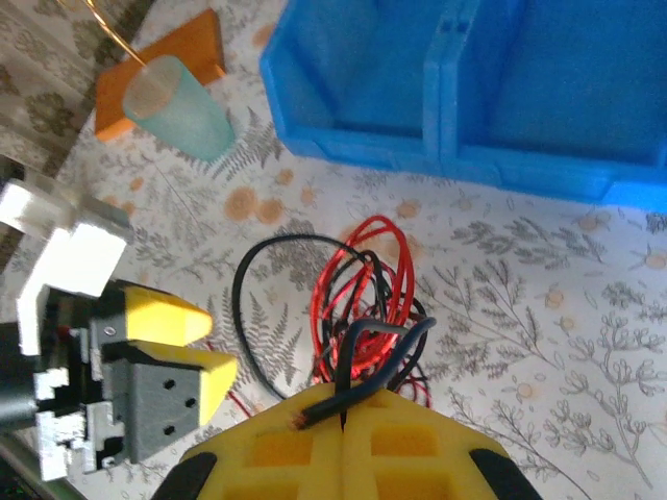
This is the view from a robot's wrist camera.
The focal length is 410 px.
**Question:** What distance is the spot at pixel [594, 151] from the camera at?
**Answer:** 30.7 cm

**Question:** Depth ordering question: the spot at pixel [617, 181] in front of the spot at pixel [155, 259] relative to the camera? Reply YES or NO.
**Answer:** YES

**Question:** dist the spot at pixel [155, 259] to the spot at pixel [369, 402]?
**Answer:** 43.0 cm

